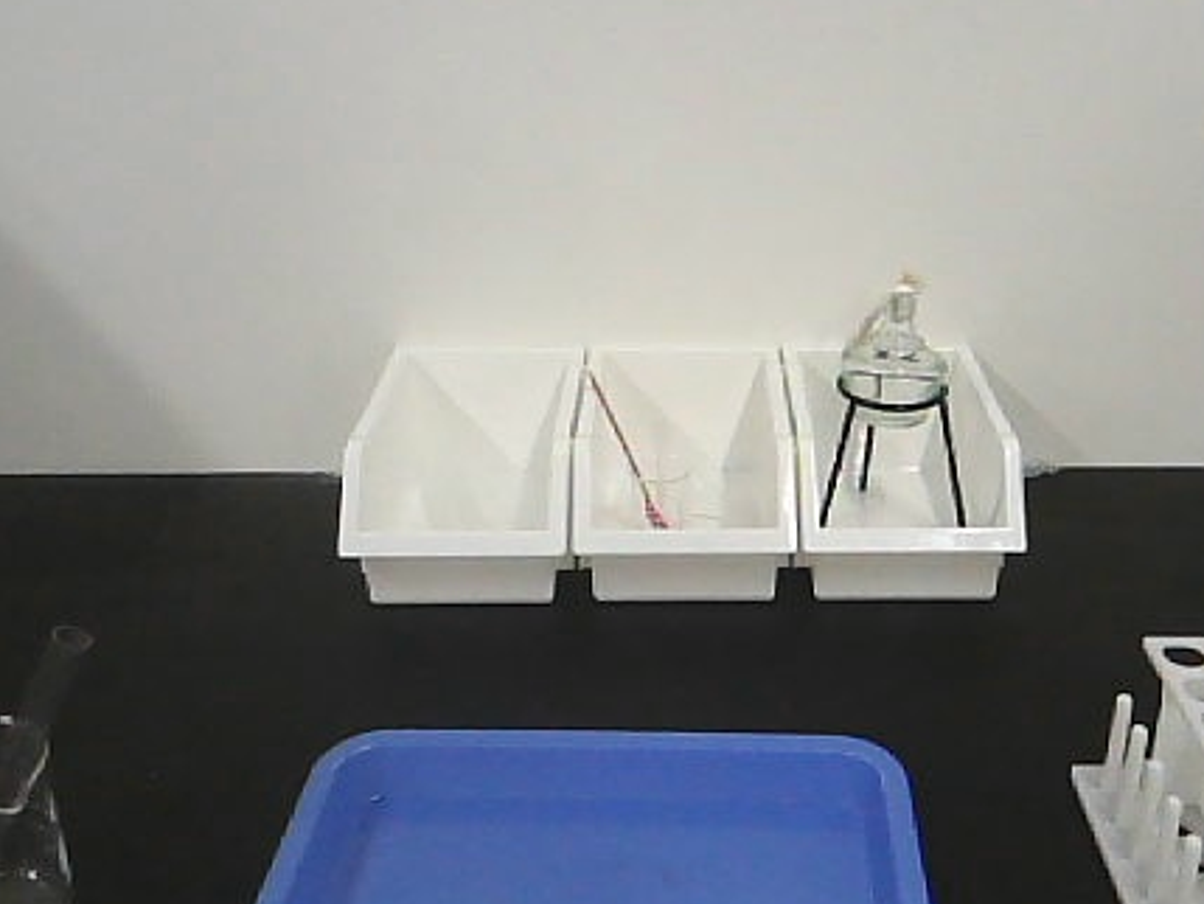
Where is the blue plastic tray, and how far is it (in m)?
(427, 899), 0.727 m
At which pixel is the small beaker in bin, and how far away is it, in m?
(652, 495), 1.071 m
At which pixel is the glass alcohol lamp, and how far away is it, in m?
(885, 371), 1.027 m
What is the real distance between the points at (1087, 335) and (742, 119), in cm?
33.1
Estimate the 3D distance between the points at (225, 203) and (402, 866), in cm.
57.4
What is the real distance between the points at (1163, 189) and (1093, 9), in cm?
15.2
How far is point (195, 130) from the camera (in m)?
1.06
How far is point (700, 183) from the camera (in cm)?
107.3
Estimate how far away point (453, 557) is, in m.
0.94
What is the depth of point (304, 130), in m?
1.05
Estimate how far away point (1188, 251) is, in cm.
110.4
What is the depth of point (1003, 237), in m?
1.09
